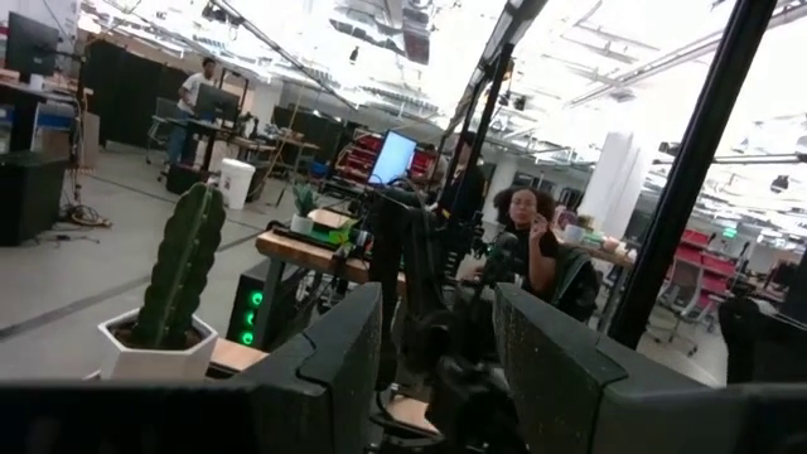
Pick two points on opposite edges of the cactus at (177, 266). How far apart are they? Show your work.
Actual size ≈ 6.5 cm
Edge pixels: (157, 260), (207, 276)
Apparent size = √((207 − 157)² + (276 − 260)²) = 52 px
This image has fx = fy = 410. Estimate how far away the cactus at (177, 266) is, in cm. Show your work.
Depth = focal length × actual size ÷ apparent size = 410 × 6.5 ÷ 52 = 51.2 cm
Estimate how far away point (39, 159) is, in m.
2.99
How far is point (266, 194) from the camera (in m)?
5.89
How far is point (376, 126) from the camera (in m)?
5.64
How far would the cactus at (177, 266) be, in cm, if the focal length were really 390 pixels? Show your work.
Depth = focal length × actual size ÷ apparent size = 390 × 6.5 ÷ 52 = 48.8 cm
